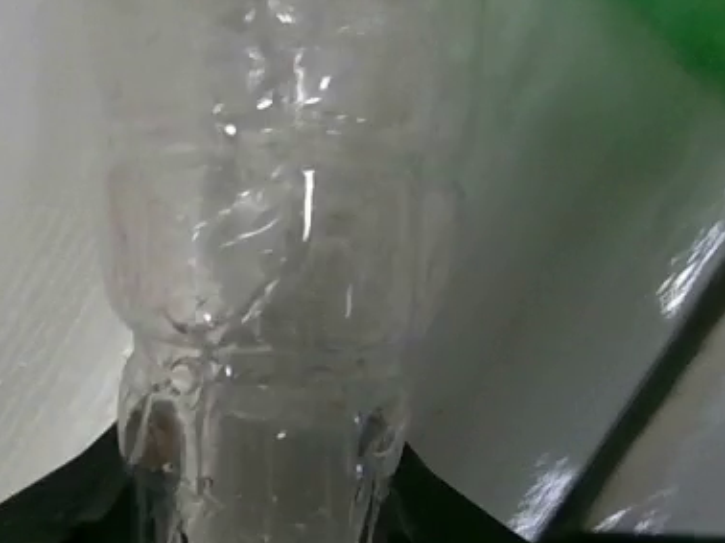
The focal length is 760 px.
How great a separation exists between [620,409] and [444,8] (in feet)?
0.302

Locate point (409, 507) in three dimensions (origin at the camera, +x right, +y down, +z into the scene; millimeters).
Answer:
(6, 29, 91)

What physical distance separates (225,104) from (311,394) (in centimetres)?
6.3

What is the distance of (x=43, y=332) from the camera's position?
162 millimetres

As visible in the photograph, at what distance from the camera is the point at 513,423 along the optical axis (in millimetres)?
164

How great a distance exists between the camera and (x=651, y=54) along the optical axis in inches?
6.51

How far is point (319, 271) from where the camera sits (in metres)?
0.155

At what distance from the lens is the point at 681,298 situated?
0.165 meters

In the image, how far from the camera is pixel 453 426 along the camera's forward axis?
0.538 ft

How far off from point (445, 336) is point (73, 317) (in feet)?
0.269

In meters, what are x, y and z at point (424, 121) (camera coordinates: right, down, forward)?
(0.013, -0.031, 0.162)

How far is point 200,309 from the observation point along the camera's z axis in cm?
15.3

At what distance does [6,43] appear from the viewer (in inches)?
6.42
